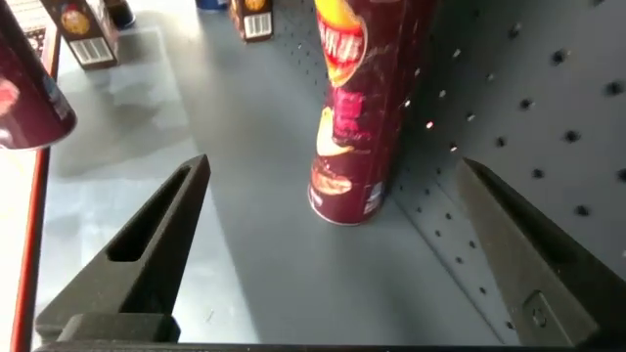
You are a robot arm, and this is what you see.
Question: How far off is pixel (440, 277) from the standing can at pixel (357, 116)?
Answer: 157 mm

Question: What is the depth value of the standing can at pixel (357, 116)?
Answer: 200 mm

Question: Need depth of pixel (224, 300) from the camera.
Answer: 248 mm

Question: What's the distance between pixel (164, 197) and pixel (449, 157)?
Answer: 191 mm

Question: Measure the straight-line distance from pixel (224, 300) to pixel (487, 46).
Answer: 247 mm

